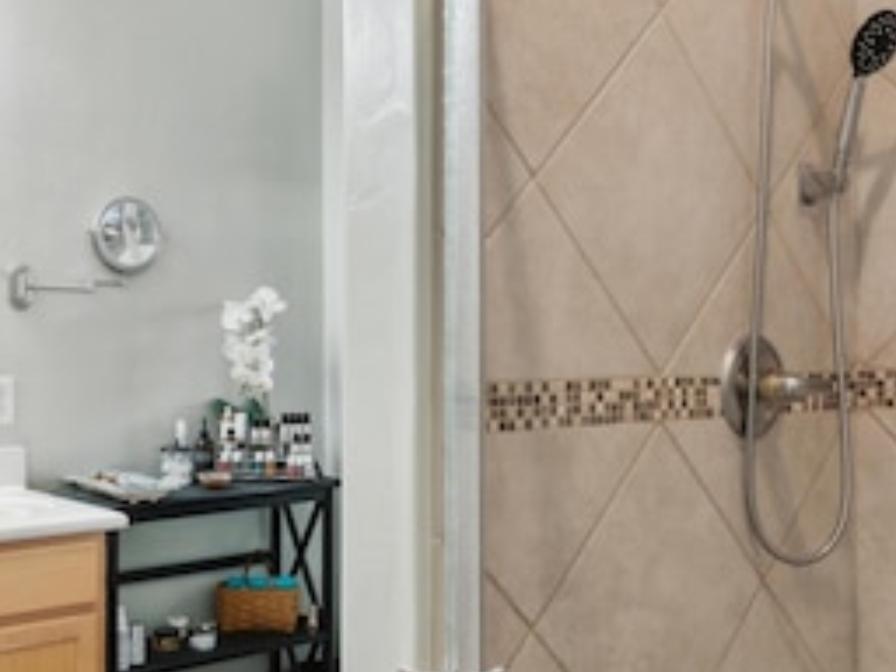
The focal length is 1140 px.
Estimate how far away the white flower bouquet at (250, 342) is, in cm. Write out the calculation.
Opposite edges: (260, 285), (241, 406)
Physical size: about 33.5 cm
Size in pixels = sqrt((260 - 241)^2 + (406 - 285)^2) = 122 px
Depth = focal length * physical size / size in pixels = 1140 * 33.5 / 122 = 313.0 cm
